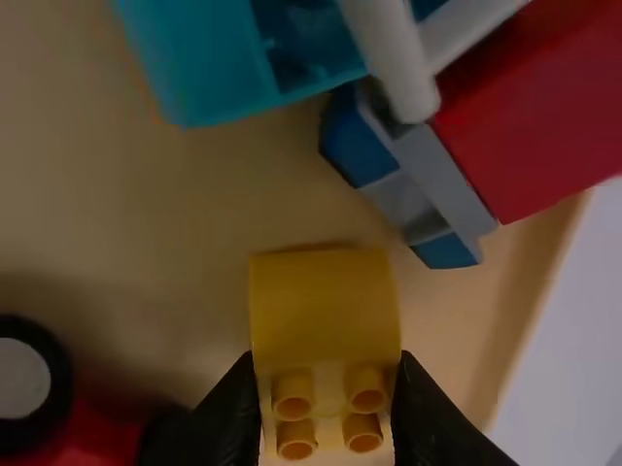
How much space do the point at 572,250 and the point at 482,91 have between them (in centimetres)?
8.9

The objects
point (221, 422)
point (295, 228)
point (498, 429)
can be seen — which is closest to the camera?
point (221, 422)

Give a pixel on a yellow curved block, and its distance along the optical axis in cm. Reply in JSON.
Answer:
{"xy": [327, 305], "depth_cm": 8.3}

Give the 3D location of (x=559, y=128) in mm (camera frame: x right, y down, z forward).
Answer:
(43, -20, 68)

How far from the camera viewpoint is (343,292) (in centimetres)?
8.5

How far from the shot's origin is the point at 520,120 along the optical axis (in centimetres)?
6.7

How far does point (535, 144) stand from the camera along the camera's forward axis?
7.0cm

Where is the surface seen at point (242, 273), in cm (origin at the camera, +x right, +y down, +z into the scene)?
(-1.9, 0.9, 9.3)

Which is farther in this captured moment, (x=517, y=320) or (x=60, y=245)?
(x=517, y=320)

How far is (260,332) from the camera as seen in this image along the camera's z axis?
0.266 ft

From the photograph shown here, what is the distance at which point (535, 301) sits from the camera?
124 millimetres

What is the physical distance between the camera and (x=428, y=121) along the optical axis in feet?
0.223

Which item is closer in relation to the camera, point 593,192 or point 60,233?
point 60,233

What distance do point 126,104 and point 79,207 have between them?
0.023m

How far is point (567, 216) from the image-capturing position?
0.113 meters

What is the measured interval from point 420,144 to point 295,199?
0.102 feet

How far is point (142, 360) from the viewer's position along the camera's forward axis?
0.097 m

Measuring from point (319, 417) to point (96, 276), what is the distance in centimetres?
6.0

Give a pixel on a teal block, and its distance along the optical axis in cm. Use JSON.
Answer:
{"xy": [209, 58], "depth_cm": 5.0}

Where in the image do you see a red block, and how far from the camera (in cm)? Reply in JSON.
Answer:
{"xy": [543, 106], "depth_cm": 6.5}
